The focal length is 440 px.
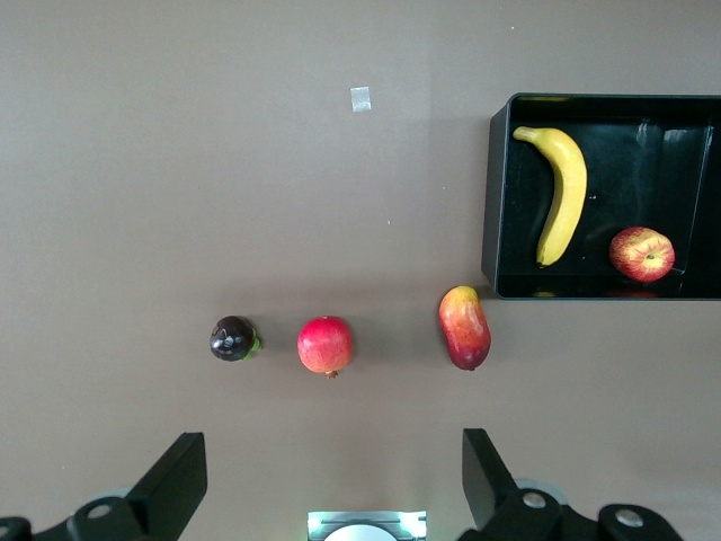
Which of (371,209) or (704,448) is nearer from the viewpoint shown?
(371,209)

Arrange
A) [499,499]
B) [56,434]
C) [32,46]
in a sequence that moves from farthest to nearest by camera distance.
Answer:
1. [56,434]
2. [32,46]
3. [499,499]

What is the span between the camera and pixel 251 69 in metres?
0.569

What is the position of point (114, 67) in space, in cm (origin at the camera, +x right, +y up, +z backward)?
(-32.7, 27.3, -56.7)

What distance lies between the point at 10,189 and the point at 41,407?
33.1 centimetres

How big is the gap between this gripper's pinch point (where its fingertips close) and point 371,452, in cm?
57.2

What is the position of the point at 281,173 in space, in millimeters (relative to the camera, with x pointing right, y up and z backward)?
(-114, 140, -598)

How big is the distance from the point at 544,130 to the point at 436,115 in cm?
14.1

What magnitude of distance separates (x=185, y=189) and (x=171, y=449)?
531 millimetres

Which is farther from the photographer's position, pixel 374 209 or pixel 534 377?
pixel 534 377

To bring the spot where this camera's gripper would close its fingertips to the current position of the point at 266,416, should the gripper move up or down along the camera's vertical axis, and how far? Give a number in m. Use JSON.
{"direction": "down", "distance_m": 0.157}

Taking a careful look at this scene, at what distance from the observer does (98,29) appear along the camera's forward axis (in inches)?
21.91

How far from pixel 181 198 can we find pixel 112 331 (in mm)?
230

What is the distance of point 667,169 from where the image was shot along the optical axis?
0.601 m

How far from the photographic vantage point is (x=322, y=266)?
626mm

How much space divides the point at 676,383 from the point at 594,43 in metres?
0.517

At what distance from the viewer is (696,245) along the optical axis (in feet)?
2.012

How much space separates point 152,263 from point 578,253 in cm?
61.2

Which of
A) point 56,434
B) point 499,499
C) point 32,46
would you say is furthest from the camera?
point 56,434

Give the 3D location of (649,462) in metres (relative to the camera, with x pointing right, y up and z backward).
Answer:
(0.462, -0.303, -0.700)

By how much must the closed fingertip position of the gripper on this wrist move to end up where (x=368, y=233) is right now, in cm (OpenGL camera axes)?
(1.7, 12.1, -45.3)

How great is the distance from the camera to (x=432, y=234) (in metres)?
0.618

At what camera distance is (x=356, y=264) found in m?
0.626

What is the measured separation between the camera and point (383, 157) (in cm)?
59.5

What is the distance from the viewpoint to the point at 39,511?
27.99 inches

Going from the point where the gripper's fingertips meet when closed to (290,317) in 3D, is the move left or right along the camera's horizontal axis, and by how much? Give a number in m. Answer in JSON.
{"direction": "left", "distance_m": 0.098}

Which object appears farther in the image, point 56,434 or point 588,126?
point 56,434
